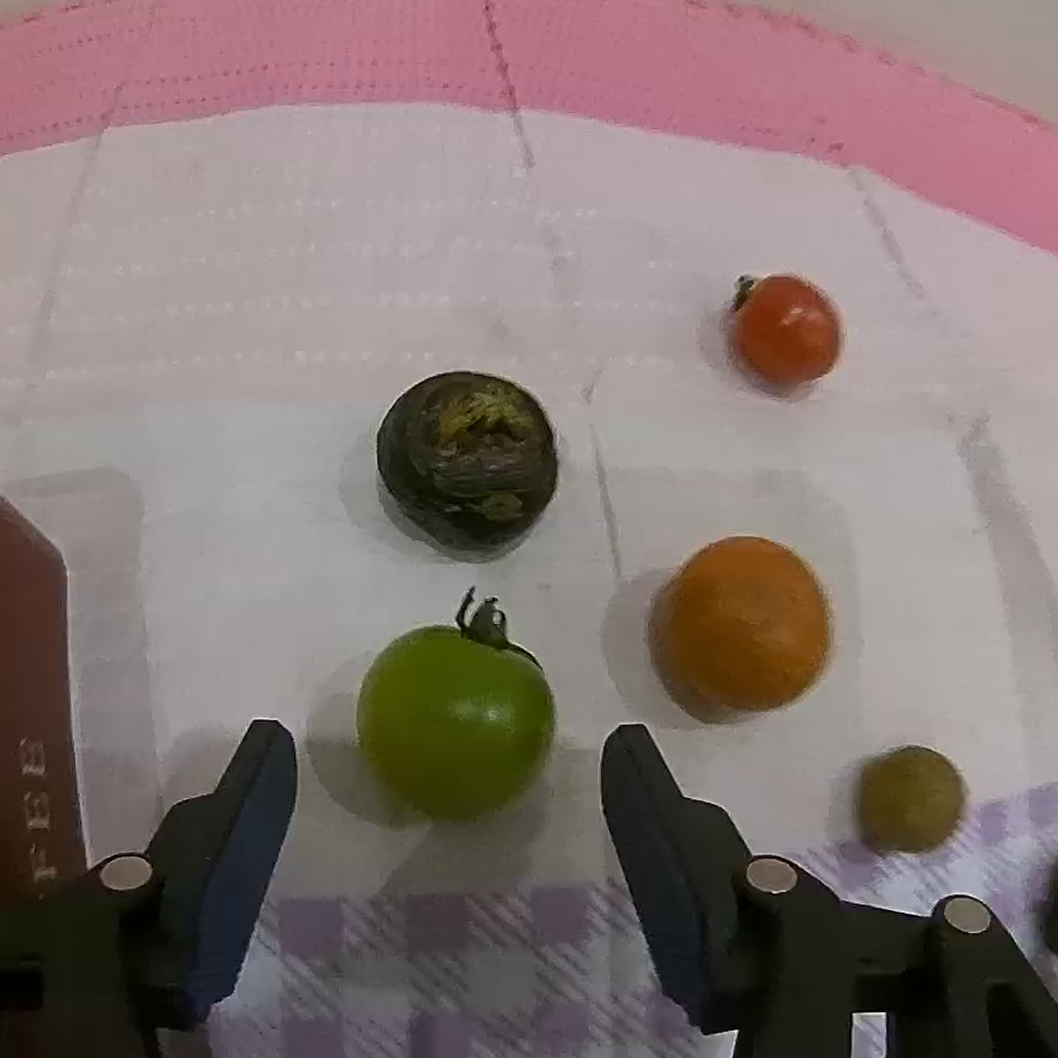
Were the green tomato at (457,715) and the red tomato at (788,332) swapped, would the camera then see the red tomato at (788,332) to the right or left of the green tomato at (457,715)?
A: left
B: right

A

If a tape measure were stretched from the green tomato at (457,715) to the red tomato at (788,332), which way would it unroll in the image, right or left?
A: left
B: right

B

